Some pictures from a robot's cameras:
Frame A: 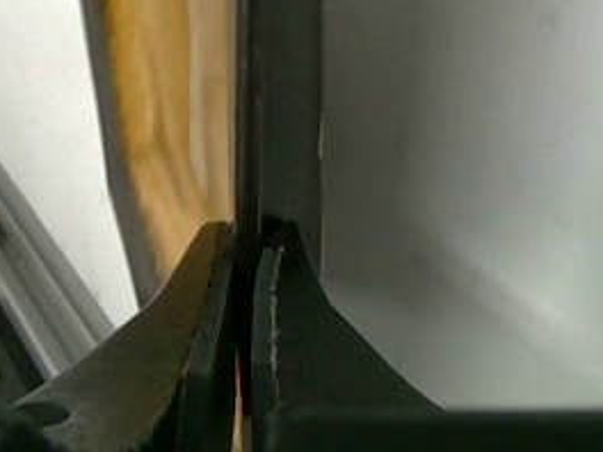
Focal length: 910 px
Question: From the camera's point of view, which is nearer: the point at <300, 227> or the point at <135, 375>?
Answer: The point at <135, 375>, it seems.

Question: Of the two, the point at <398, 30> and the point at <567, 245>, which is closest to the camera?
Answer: The closer one is the point at <567, 245>.

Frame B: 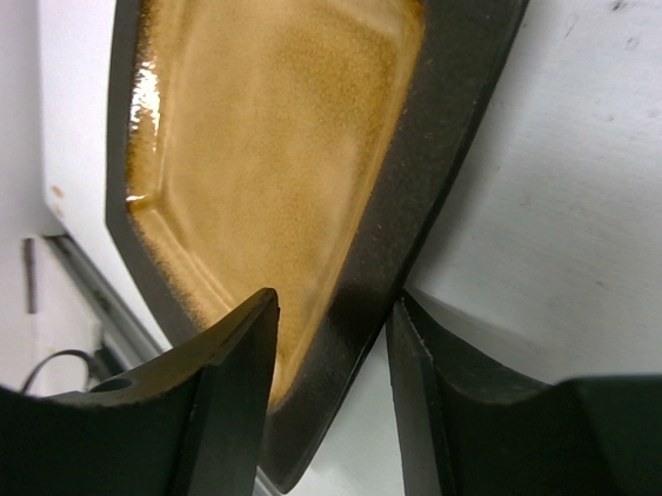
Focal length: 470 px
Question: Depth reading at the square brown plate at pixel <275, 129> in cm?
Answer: Roughly 16.9 cm from the viewpoint.

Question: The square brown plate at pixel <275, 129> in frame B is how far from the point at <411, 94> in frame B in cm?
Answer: ~7.0 cm

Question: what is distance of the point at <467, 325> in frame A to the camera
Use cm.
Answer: The depth is 20.0 cm.

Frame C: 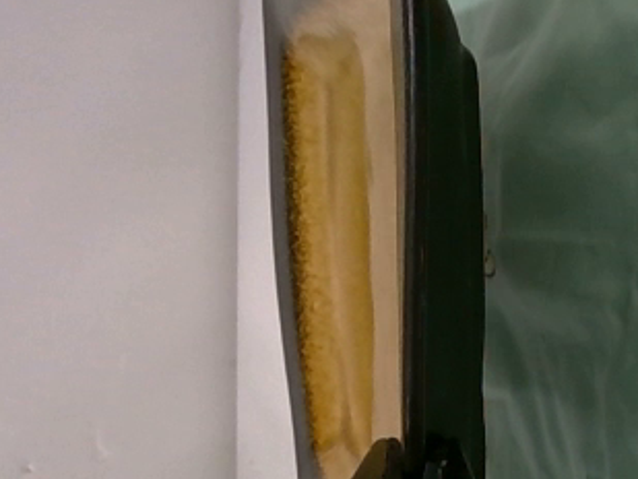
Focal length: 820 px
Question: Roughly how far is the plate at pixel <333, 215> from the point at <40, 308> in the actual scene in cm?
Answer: That's roughly 53.0 cm.

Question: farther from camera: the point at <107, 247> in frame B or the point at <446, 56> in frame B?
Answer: The point at <107, 247> in frame B is further away.

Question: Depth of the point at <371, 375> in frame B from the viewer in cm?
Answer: Around 16.0 cm.

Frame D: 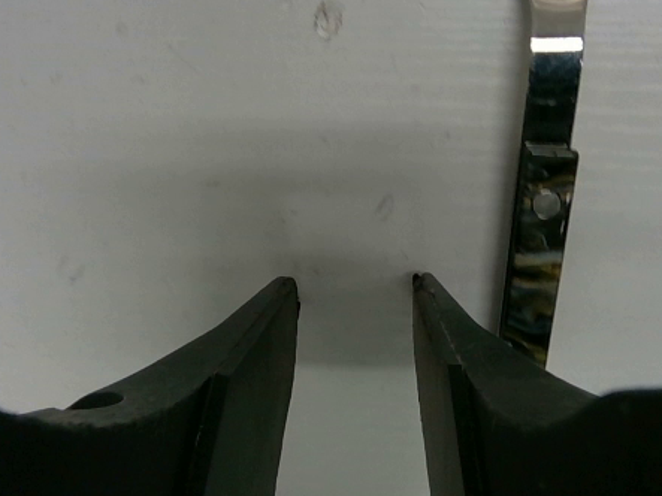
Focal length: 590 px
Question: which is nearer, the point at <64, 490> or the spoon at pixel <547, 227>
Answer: Going with the point at <64, 490>.

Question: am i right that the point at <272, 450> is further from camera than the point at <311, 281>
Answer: No

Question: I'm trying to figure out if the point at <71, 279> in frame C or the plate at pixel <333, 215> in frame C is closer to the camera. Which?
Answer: The nearer one is the plate at pixel <333, 215> in frame C.

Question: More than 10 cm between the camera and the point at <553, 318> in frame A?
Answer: Yes

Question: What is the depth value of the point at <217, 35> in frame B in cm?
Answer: The depth is 18.6 cm.

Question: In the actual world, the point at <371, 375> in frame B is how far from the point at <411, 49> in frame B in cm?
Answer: approx 10.4 cm

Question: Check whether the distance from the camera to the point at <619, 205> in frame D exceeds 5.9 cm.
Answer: Yes

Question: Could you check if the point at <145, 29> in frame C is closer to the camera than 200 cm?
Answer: Yes

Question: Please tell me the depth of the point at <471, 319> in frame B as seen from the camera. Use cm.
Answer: I'd estimate 12.9 cm.

